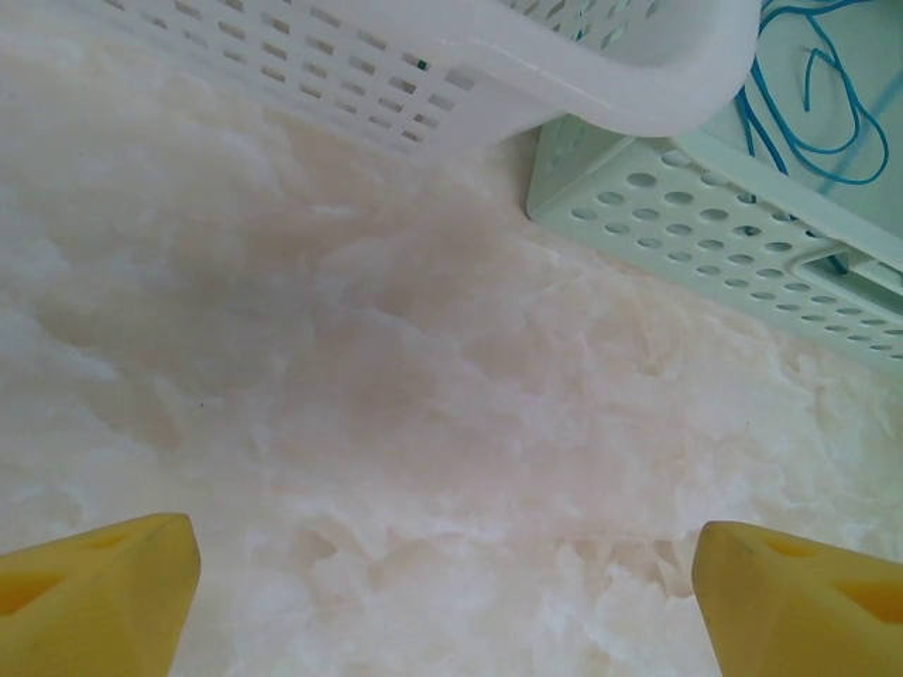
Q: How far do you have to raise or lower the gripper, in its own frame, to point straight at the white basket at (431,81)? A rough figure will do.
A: up by 7 centimetres
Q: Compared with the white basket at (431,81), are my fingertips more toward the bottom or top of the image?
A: bottom
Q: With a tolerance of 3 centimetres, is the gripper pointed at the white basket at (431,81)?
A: no
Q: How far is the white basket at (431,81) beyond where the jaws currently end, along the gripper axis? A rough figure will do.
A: about 7 centimetres
